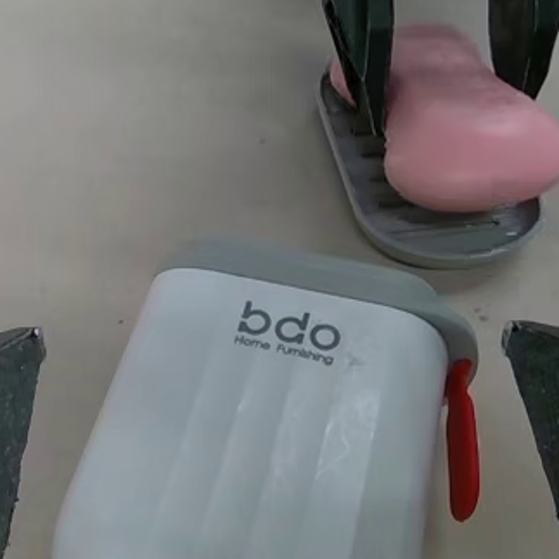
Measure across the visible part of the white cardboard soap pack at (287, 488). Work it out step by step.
Real size ≈ 5.9 cm
Edge pixels: (101, 413), (420, 543)
Apparent size = sqrt((420 - 101)^2 + (543 - 413)^2) = 344 px
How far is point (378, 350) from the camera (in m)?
0.124
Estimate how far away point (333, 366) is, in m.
0.122
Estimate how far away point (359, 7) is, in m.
0.169
